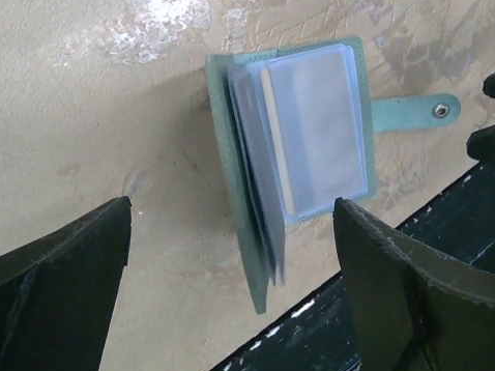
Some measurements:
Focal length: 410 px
how far the grey-green bifold wallet at (295, 115) from gripper fingers
Measure in cm. A rough figure will do. Answer in a sentence.
Answer: Distance is 9 cm.
